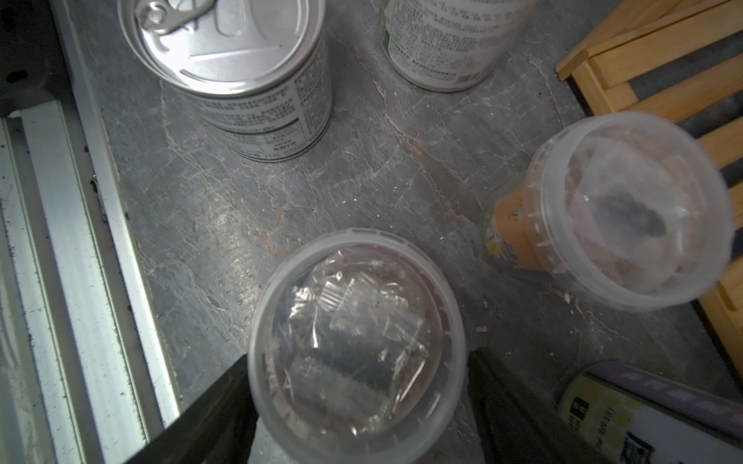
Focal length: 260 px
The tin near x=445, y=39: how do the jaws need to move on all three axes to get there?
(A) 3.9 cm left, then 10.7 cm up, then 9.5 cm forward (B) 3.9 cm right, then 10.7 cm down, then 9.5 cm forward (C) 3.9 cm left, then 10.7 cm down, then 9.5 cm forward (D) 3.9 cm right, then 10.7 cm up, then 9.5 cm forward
(D)
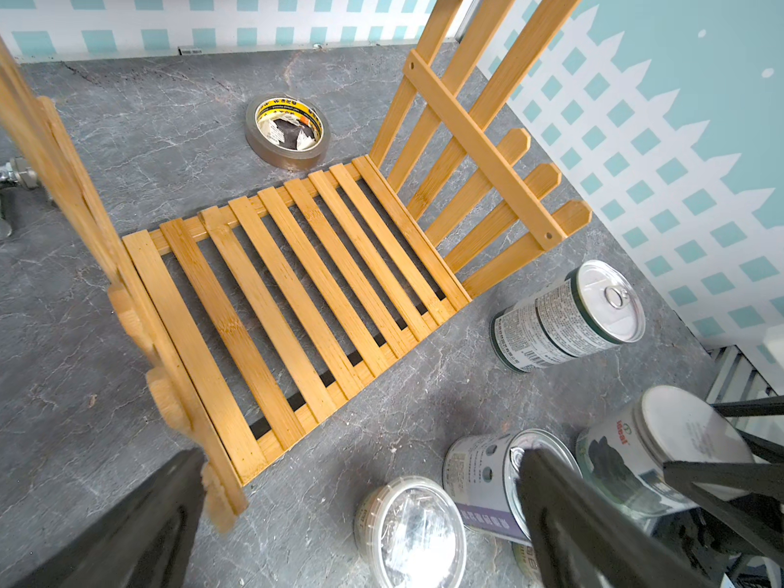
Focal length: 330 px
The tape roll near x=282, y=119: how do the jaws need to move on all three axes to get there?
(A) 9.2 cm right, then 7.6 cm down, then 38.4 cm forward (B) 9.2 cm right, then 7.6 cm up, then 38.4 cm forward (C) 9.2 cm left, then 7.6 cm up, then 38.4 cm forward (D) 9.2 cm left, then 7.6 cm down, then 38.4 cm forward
(C)
